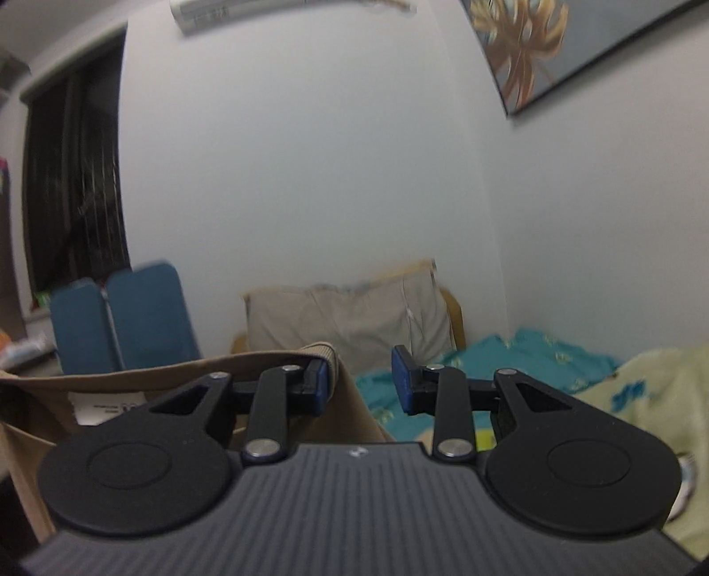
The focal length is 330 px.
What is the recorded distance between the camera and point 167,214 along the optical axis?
3.883ft

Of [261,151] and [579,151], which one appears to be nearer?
[579,151]

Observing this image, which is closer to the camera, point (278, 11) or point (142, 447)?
point (142, 447)

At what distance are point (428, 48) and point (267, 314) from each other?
1313mm

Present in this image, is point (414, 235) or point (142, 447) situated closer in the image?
point (142, 447)

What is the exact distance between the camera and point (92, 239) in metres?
1.24

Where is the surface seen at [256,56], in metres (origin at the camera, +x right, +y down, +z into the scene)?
(-0.456, -0.960, 1.156)

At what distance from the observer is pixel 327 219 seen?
1.22 m

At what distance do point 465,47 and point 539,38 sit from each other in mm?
506

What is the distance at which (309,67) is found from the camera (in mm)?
1178

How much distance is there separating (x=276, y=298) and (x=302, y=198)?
15.47 inches

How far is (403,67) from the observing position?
120.4cm

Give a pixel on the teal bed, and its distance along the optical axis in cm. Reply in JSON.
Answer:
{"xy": [510, 359], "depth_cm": 90.5}

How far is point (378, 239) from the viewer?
123.4 centimetres

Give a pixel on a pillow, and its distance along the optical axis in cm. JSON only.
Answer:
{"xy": [350, 314], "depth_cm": 107.4}

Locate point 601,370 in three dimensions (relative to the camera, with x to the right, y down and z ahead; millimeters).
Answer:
(636, 250, 669)

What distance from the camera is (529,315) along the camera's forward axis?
1132 millimetres

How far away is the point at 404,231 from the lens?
1.24 m

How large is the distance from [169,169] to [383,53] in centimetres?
104.3
